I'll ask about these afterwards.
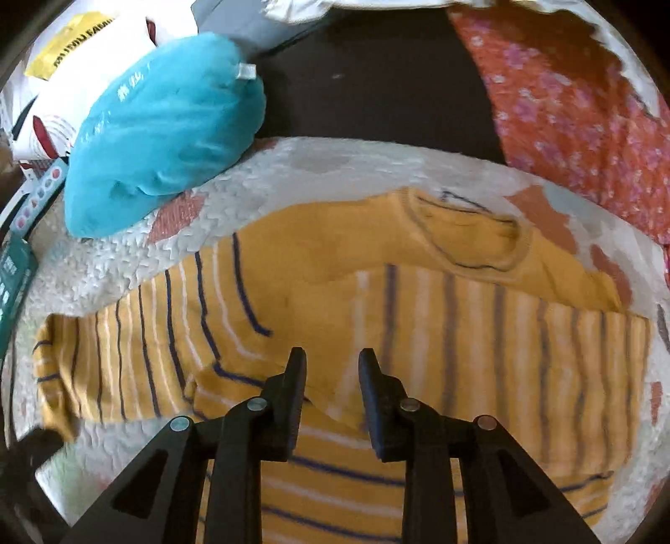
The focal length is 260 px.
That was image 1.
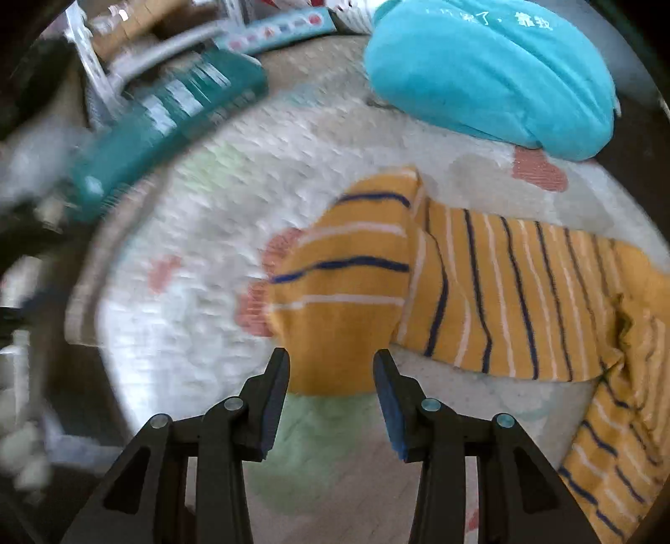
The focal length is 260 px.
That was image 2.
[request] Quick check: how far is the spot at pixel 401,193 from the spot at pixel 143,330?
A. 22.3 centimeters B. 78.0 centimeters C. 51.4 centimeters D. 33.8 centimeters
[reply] A
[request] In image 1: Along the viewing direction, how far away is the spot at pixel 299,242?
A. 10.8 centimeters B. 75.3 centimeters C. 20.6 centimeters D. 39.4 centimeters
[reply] C
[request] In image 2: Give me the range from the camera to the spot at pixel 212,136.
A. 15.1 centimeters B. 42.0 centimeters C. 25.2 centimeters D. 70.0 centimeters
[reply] C
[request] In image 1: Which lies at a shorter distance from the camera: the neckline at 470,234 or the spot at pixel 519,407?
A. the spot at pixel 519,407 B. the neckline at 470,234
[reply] A
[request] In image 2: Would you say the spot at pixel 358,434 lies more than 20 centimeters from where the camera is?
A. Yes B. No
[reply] B
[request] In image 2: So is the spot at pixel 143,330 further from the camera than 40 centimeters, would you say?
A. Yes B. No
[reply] B
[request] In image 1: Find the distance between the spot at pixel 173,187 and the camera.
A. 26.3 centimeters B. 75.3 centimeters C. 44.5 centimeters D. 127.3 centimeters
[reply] A
